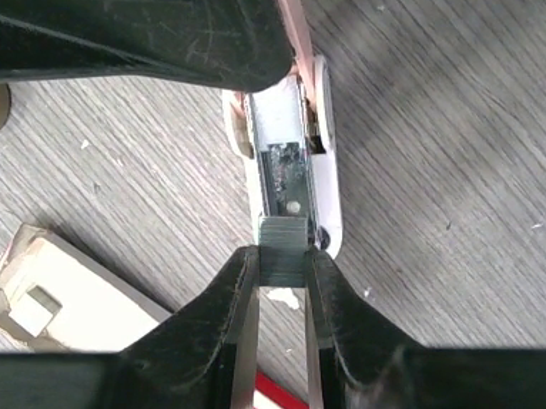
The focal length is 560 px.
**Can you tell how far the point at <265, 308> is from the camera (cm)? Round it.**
19 centimetres

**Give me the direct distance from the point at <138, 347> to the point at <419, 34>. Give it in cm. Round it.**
12 centimetres

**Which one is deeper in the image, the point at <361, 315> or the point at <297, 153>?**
the point at <297, 153>

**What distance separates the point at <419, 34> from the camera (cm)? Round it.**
16 centimetres

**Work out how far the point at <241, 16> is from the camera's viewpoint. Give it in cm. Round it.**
9 centimetres

